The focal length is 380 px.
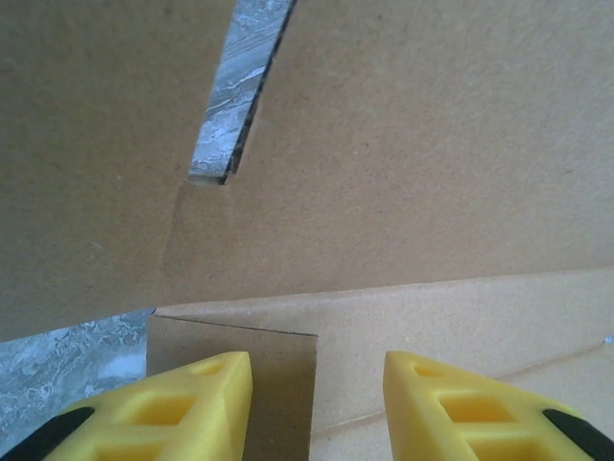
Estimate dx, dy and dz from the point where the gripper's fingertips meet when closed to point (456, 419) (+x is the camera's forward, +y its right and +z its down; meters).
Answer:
(-0.022, 0.026, 0.001)

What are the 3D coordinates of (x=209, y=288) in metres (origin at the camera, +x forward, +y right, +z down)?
(0.099, -0.027, 0.015)

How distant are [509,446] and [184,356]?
7.3cm

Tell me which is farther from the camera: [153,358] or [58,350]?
[58,350]

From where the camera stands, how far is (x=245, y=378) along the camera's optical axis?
0.086m

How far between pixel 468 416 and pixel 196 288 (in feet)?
0.224

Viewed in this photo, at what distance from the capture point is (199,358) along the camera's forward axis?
3.73 inches

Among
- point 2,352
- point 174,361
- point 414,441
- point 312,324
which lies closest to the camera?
point 414,441

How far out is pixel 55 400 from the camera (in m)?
0.183

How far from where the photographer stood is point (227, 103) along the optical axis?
314 mm

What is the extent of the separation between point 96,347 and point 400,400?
0.599 feet

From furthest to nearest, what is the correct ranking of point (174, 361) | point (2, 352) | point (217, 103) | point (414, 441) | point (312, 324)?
1. point (217, 103)
2. point (2, 352)
3. point (312, 324)
4. point (174, 361)
5. point (414, 441)

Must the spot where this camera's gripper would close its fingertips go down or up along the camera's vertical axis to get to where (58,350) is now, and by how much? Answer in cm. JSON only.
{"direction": "down", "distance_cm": 2.7}

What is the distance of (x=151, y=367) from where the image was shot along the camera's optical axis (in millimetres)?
97

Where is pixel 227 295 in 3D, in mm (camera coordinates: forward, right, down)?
(105, -23, 18)

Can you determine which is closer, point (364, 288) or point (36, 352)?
point (364, 288)

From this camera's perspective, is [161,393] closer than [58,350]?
Yes

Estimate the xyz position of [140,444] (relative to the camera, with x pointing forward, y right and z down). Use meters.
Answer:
(0.058, -0.027, 0.033)

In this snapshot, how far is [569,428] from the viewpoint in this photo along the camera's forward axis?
0.057 m

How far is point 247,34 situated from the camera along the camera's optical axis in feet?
1.221

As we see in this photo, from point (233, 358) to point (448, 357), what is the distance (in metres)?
0.128

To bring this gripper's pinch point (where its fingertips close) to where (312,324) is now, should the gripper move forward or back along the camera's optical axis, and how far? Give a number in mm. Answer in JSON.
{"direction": "forward", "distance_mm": 32}

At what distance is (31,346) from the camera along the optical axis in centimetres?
19.4

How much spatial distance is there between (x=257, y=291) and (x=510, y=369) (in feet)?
0.561

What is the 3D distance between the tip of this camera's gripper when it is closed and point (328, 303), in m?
0.037

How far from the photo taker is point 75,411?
0.206ft

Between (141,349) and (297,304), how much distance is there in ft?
0.412
